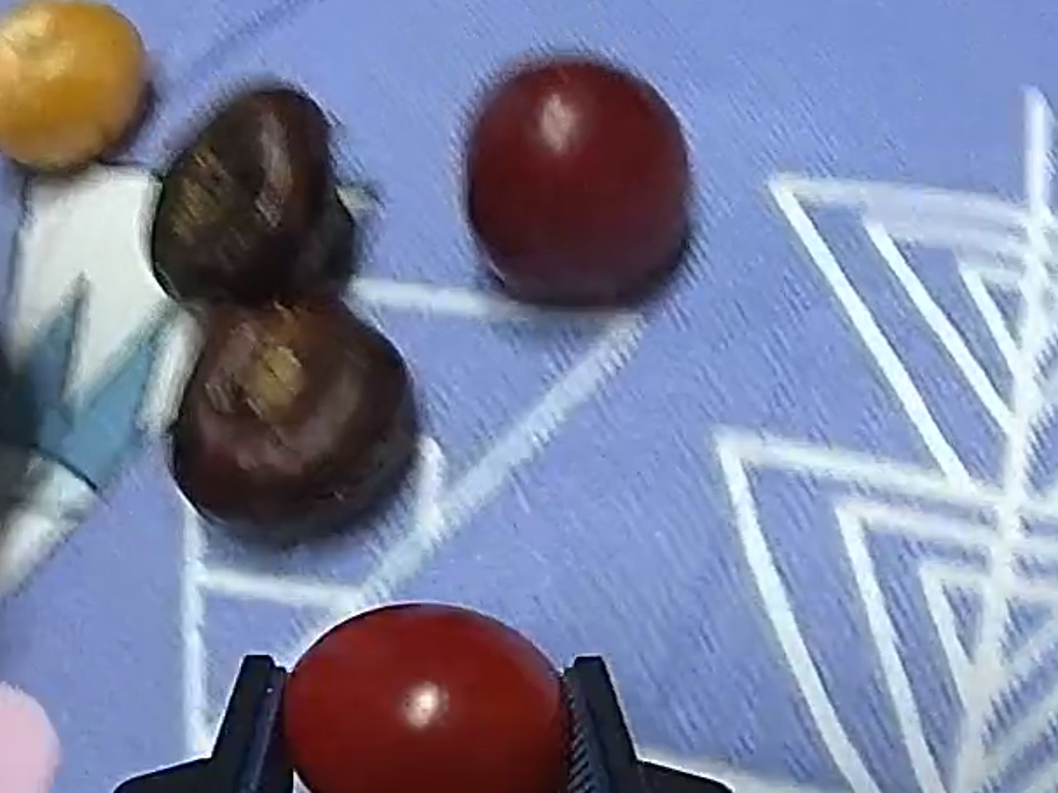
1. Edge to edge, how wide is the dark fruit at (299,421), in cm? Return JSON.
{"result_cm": 4}
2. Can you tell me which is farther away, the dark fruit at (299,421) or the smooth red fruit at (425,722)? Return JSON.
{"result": "dark fruit"}
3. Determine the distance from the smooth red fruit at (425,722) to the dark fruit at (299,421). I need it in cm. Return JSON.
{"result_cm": 7}
